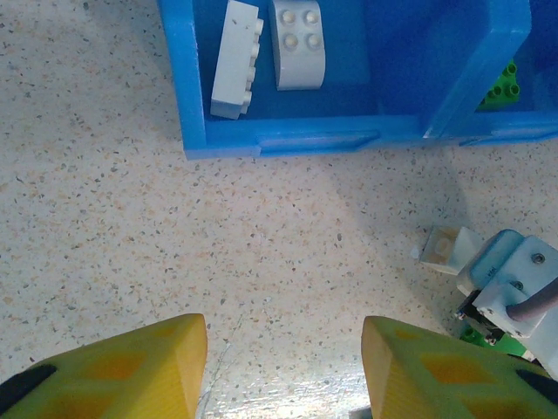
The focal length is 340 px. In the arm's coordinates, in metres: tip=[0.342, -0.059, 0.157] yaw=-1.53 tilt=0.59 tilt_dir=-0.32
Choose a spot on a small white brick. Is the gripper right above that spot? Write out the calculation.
Small white brick: pixel (295, 21)
Where the gripper would land: (235, 274)
Offset right in the picture: about 0.035 m
Offset up in the picture: about 0.170 m
Picture right, in the arm's axes = (cos(yaw), sin(yaw)) = (cos(-1.53), sin(-1.53)) = (0.041, -0.999)
Picture up, in the arm's axes = (-sin(yaw), cos(yaw)) = (0.999, 0.041)
Move = offset right * picture right + offset up * picture up = 0.035 * (0.041, -0.999) + 0.170 * (0.999, 0.041) = (0.171, -0.028) m
Target = tip + move = (0.342, -0.059) + (0.171, -0.028) = (0.513, -0.087) m
Length of the move = sqrt(0.171^2 + (-0.028)^2) = 0.173 m
Lined up (within 0.02 m)? 0.173 >= 0.02, so no
